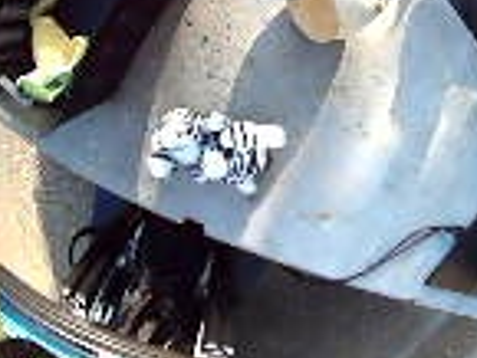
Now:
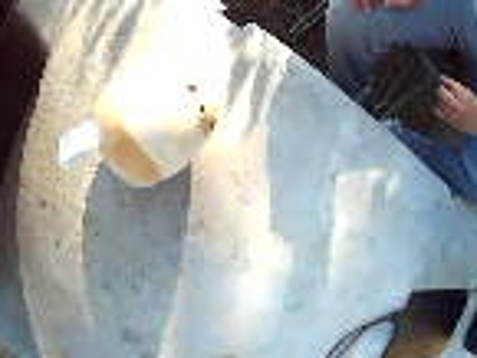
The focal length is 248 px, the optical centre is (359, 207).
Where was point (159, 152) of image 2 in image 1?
[347, 14]
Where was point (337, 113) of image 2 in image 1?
[458, 36]
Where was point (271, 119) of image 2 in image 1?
[407, 26]
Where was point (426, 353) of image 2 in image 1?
[468, 287]
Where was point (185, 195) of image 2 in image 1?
[336, 62]
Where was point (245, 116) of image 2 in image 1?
[391, 17]
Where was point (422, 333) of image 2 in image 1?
[472, 264]
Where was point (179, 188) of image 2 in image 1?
[332, 55]
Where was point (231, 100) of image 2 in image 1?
[383, 3]
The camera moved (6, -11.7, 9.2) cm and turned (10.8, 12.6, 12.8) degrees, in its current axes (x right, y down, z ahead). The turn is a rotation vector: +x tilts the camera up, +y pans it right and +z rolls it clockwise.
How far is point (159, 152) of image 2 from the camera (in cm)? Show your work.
Same point in image 1: (347, 14)
Lens distortion: too large to triangulate
Estimated depth: about 18.0 cm
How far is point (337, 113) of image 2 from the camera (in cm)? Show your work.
Same point in image 1: (458, 36)
Lens distortion: too large to triangulate
Estimated depth: about 38.4 cm
